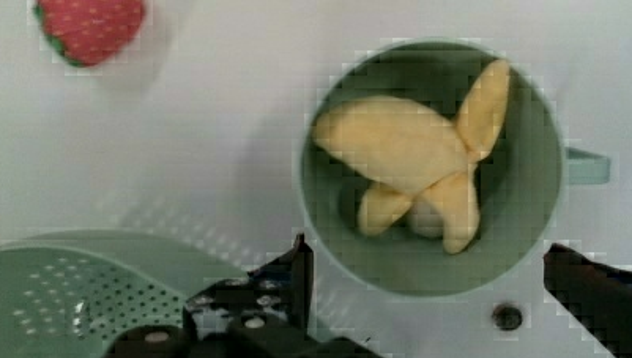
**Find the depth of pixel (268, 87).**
approx. 11.7 inches

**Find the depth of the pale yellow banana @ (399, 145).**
approx. 9.4 inches

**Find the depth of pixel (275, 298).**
approx. 4.6 inches

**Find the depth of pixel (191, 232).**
approx. 11.5 inches

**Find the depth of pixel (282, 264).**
approx. 5.4 inches

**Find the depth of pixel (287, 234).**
approx. 11.4 inches

